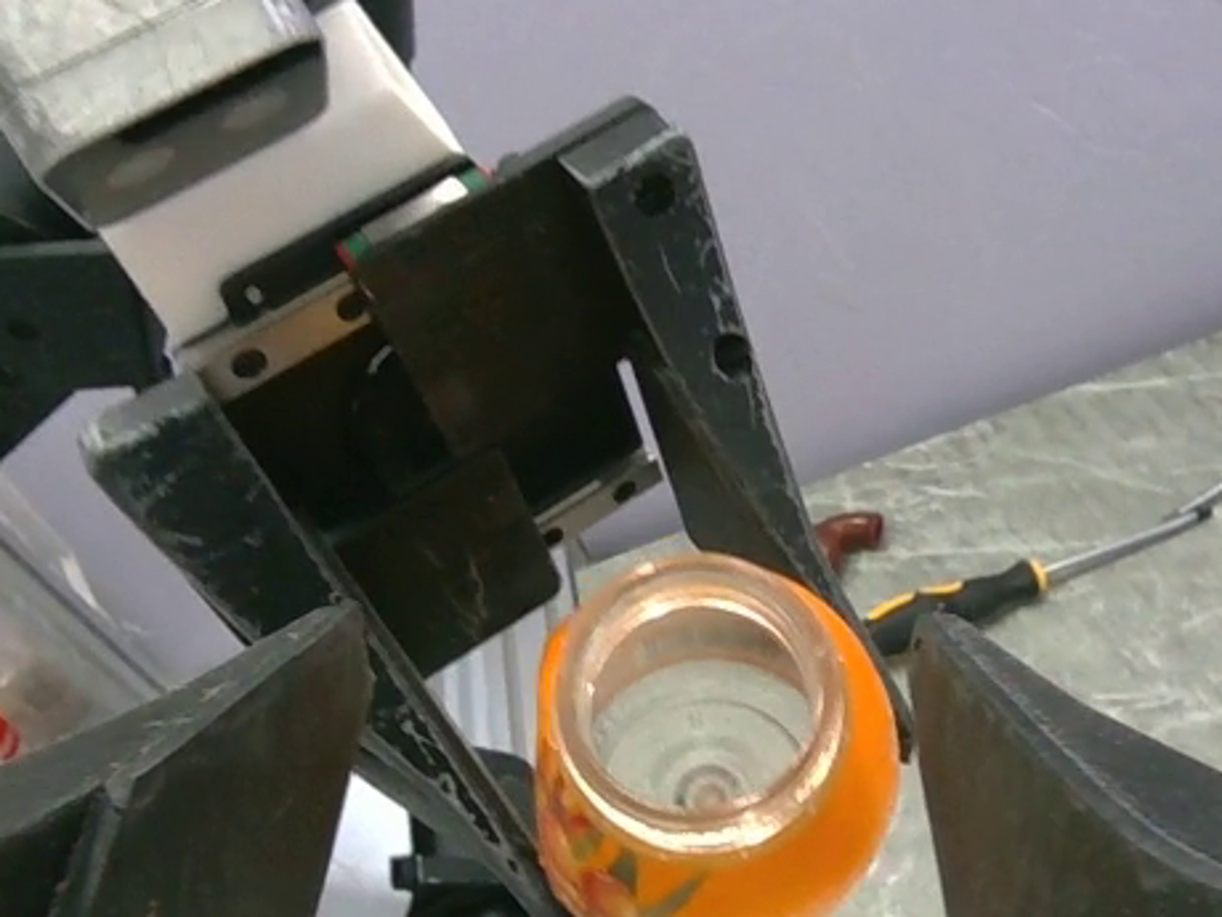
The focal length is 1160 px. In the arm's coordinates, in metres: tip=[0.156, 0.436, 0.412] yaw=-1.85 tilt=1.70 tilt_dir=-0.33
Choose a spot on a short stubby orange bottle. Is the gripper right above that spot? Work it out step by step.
Short stubby orange bottle: pixel (715, 697)
Where the gripper would land: (671, 707)
Offset right in the image ≈ 0.006 m
Offset up in the image ≈ 0.001 m
Image right, in the arm's axes = (cos(yaw), sin(yaw)) = (cos(-1.85), sin(-1.85)) = (-0.276, -0.961)
Image up, in the arm's axes = (-sin(yaw), cos(yaw)) = (0.961, -0.276)
Move = offset right × image right + offset up × image up = 0.006 × (-0.276, -0.961) + 0.001 × (0.961, -0.276) = (-0.001, -0.006) m
Target = tip + move = (0.156, 0.436) + (-0.001, -0.006) = (0.155, 0.430) m
Length of the move = √((-0.001)² + (-0.006)²) = 0.006 m
Lined up (within 0.02 m)? 0.006 < 0.02, so yes
